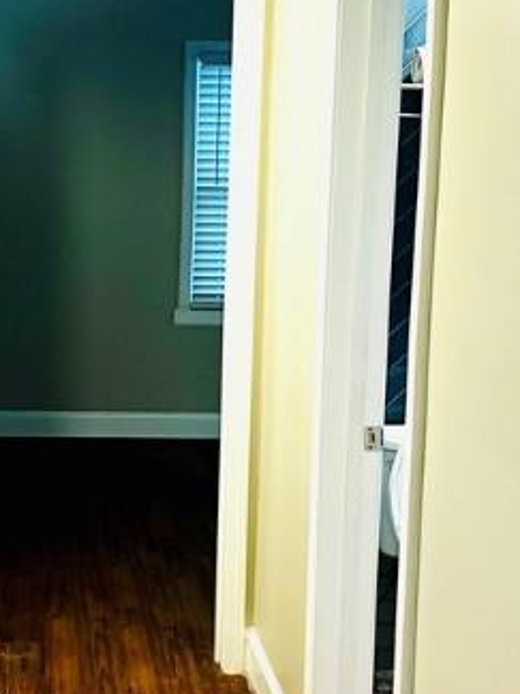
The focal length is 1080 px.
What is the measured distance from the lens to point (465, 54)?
165 cm

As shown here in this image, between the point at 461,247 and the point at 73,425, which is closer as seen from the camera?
the point at 461,247

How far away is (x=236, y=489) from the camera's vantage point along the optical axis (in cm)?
313

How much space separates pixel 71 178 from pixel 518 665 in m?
4.56

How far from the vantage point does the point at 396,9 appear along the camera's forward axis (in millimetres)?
2330

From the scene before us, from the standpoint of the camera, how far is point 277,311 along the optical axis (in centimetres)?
290

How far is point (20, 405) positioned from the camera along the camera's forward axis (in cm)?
582

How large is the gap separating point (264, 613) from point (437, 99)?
5.78 ft

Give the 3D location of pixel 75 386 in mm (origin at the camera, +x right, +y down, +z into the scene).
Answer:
(-1018, 218, 5857)

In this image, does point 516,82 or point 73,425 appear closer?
point 516,82

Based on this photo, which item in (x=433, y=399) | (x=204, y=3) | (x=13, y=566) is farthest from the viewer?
(x=204, y=3)

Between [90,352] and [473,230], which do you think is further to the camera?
[90,352]

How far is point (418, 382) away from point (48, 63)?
4203 millimetres

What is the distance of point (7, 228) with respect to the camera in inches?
220

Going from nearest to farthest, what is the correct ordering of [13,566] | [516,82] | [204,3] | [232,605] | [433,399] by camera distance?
1. [516,82]
2. [433,399]
3. [232,605]
4. [13,566]
5. [204,3]

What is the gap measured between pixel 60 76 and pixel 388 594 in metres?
3.17

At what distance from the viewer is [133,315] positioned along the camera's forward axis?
5846 mm

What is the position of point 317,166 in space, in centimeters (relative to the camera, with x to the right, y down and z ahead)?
(13, -41, 248)

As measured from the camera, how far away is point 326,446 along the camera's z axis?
2427 millimetres

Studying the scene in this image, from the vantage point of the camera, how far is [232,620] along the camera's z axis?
322cm

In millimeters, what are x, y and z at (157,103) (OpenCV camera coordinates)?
(-545, -1276, 5632)

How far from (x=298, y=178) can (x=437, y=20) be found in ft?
3.17

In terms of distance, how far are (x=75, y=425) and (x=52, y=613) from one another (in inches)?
93.9
